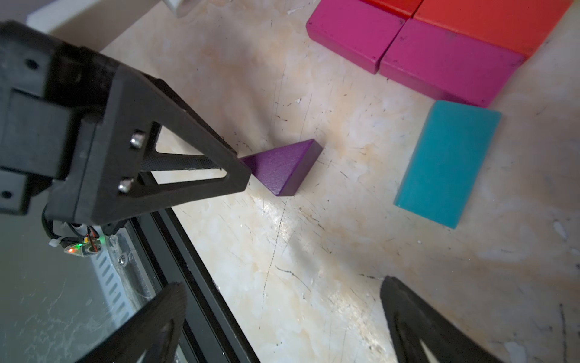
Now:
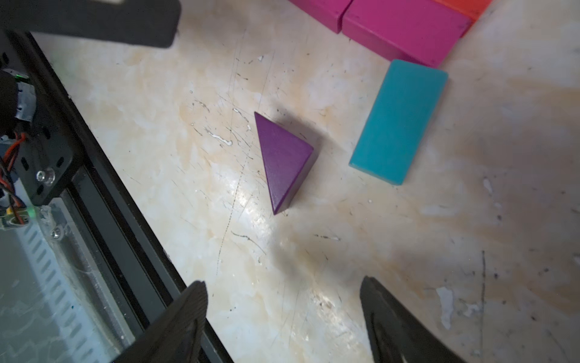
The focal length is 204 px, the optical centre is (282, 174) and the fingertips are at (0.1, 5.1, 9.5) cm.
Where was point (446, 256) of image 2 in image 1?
[514, 307]
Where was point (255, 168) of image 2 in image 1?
[297, 205]
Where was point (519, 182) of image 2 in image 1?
out of view
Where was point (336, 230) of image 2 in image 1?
[383, 270]
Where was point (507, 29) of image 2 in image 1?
[570, 59]
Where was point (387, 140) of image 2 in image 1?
[436, 182]
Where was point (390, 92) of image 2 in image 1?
[436, 133]
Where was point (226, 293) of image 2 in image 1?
[272, 327]
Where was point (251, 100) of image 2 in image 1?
[291, 140]
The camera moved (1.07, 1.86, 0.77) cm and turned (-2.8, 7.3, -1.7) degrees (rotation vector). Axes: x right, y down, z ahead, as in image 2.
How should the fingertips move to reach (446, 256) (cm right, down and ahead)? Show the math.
Match in image 1: (514, 307)
Lens distortion: small, but non-square pixels can throw off triangulation
Estimated depth: about 11.7 cm
Right of the camera: about 9.5 cm
Down from the camera: about 4.4 cm
Offset = (right, down, depth) - fingertips = (9.5, 4.4, 11.7) - (0.1, 5.1, 9.5) = (9.4, -0.7, 2.2) cm
Between the fingers? no
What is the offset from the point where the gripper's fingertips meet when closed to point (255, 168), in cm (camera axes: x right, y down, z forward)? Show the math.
Match in image 1: (297, 205)
Lens distortion: small, but non-square pixels can throw off triangulation
Estimated depth: about 15.0 cm
Right of the camera = (x - centre x) * depth / focal length = (255 - 282) * 15.0 / 204 = -2.0 cm
Down from the camera = (y - centre y) * depth / focal length = (168 - 174) * 15.0 / 204 = -0.4 cm
Offset = (right, down, depth) - fingertips = (-2.0, -0.4, 15.0) - (0.1, 5.1, 9.5) = (-2.1, -5.5, 5.5) cm
Between the fingers? no
